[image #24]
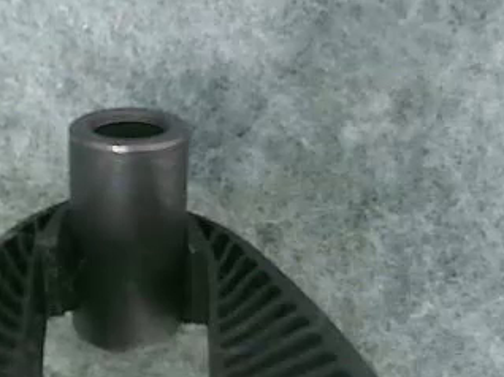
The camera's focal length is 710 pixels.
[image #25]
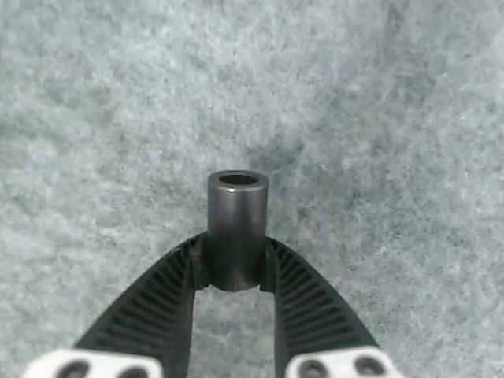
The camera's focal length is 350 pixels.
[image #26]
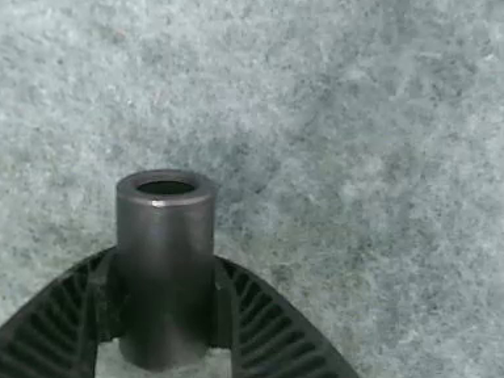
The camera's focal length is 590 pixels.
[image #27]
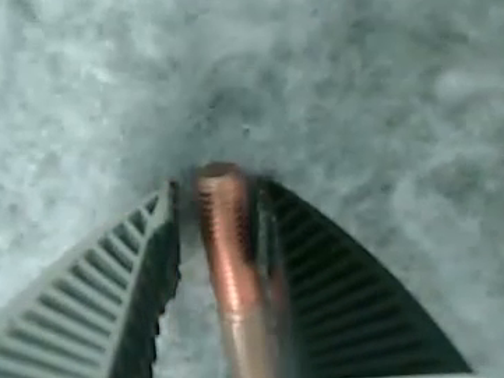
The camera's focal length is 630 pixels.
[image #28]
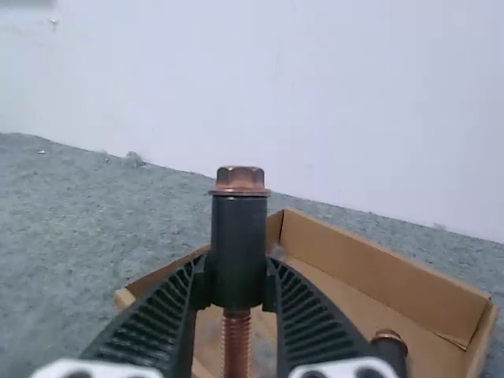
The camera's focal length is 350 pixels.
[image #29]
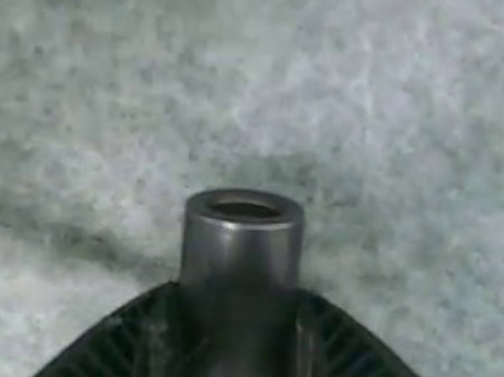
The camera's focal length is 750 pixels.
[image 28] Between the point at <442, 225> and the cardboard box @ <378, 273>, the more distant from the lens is the point at <442, 225>.
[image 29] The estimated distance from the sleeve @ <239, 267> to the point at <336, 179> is 3 cm.
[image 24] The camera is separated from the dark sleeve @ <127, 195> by 11 cm.
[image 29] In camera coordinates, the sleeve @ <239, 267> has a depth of 11 cm.
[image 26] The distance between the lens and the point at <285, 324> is 11 cm.
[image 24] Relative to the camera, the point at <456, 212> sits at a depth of 16 cm.
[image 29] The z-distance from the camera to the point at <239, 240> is 11 cm.
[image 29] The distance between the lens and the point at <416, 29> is 12 cm.
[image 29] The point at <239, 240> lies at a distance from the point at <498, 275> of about 5 cm.
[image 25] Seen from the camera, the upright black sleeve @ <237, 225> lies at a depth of 11 cm.
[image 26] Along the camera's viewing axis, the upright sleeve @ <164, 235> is 11 cm out.
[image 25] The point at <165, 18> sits 13 cm from the camera.
